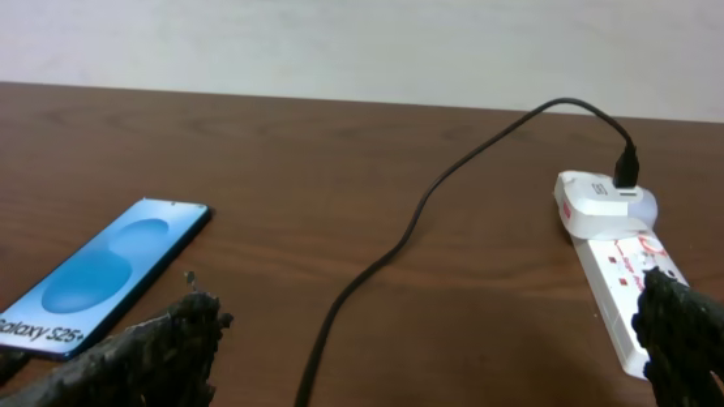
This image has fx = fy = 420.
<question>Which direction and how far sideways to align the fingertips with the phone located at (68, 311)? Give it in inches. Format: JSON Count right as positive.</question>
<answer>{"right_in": -9.1}</answer>
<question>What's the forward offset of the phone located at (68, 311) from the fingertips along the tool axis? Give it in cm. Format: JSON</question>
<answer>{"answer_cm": 14.2}</answer>
